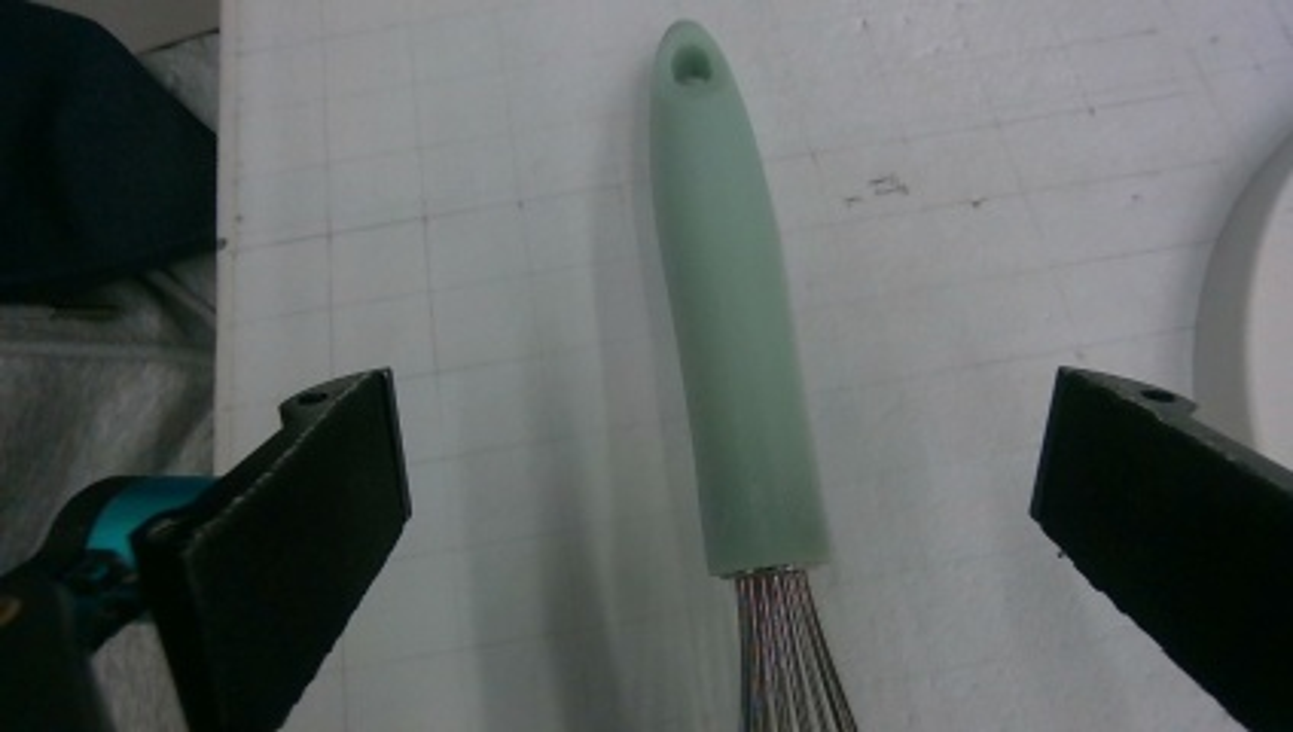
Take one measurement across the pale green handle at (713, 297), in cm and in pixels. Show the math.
True span ~ 2.3 cm
Edge pixels: (672, 304), (786, 287)
Apparent span = sqrt((786 - 672)**2 + (304 - 287)**2) = 115 px
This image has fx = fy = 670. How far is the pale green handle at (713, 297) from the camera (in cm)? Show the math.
Distance = focal length * true span / apparent span = 670 * 2.3 / 115 = 13.4 cm
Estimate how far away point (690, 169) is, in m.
0.14
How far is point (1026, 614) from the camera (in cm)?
13.1
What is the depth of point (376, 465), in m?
0.08
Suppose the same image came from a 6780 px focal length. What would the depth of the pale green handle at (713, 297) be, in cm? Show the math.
Distance = focal length * true span / apparent span = 6780 * 2.3 / 115 = 135.6 cm
